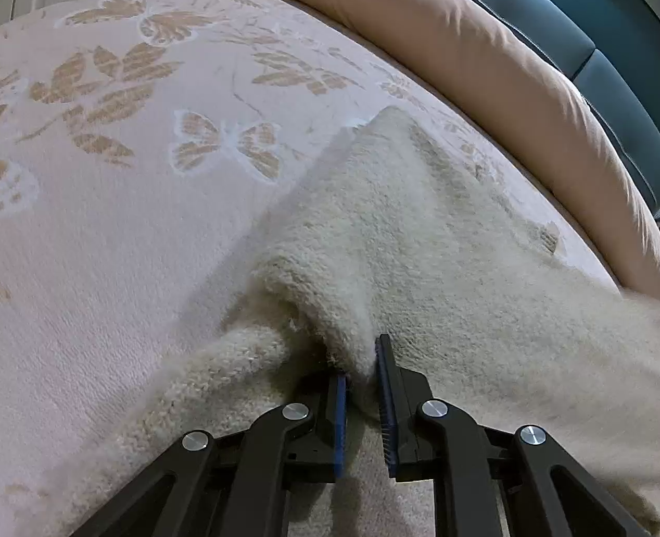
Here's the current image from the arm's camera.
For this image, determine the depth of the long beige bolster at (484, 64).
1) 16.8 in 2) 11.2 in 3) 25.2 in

1) 16.8 in

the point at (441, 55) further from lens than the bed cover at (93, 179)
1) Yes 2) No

1) Yes

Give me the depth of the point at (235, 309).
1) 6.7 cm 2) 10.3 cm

2) 10.3 cm

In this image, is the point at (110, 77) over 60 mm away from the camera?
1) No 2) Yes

2) Yes

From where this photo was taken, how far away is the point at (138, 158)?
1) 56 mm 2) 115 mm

2) 115 mm

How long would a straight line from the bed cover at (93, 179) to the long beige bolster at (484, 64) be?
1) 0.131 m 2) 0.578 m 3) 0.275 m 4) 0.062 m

2) 0.578 m

